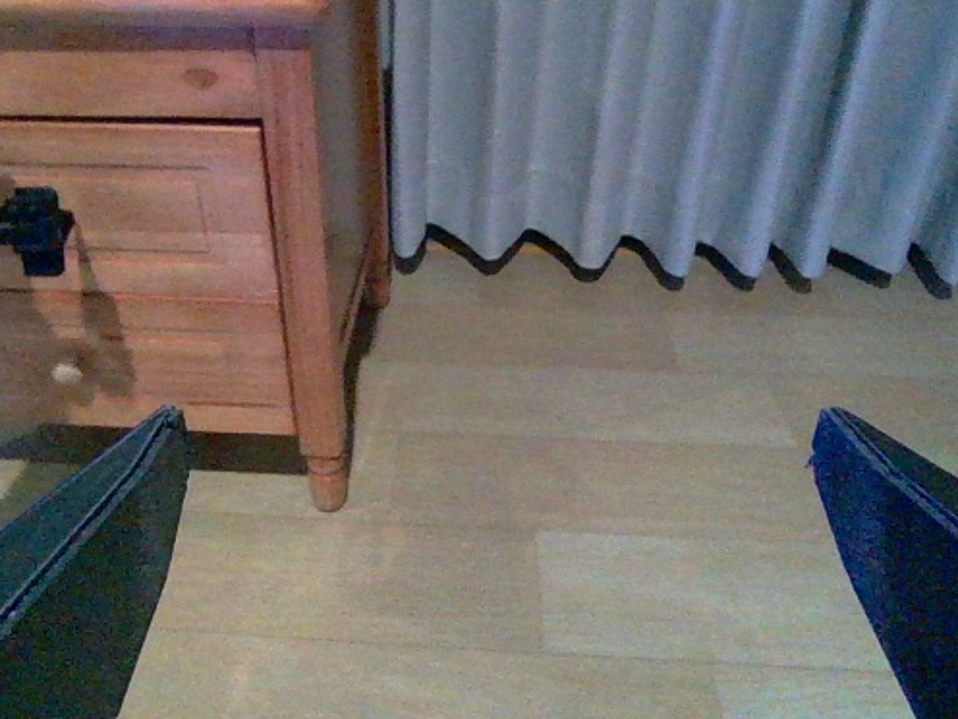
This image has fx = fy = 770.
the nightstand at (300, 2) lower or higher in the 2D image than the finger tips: higher
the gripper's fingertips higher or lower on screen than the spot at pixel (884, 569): higher
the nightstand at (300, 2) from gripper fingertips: 0.416 metres
